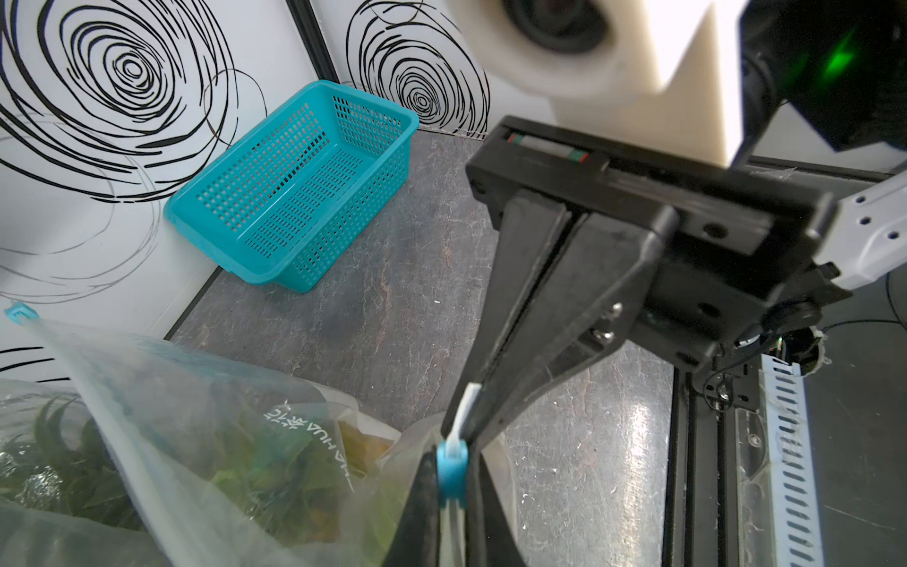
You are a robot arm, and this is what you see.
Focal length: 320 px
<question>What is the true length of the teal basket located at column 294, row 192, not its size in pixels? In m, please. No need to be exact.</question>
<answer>0.36 meters</answer>
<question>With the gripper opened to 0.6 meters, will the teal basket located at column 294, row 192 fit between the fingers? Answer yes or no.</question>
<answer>yes</answer>
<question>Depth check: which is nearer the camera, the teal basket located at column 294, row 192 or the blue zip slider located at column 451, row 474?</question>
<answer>the blue zip slider</answer>
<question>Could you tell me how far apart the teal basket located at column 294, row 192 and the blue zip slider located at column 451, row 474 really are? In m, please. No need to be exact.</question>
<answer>0.65 meters</answer>
